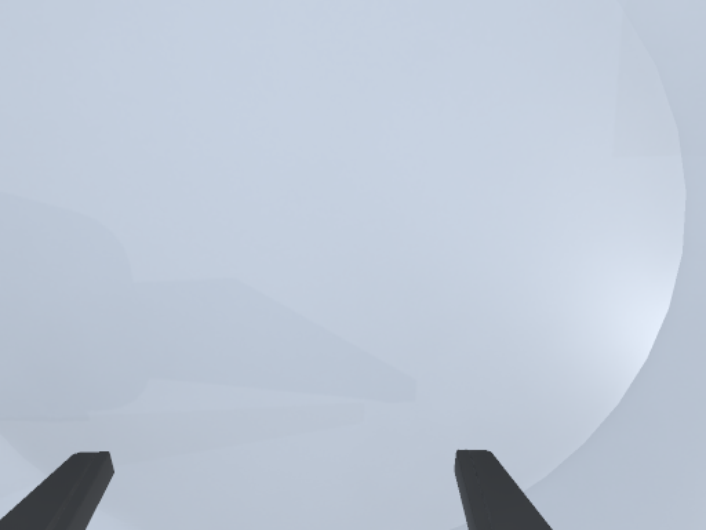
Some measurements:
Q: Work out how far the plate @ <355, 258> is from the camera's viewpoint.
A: 8.6 cm
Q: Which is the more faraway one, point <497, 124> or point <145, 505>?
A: Point <145, 505>
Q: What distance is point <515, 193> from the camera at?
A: 8.4 cm
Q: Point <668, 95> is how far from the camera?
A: 7.9 cm
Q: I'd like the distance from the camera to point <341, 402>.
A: 9.9 cm
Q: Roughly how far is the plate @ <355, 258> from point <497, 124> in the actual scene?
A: 3.0 cm
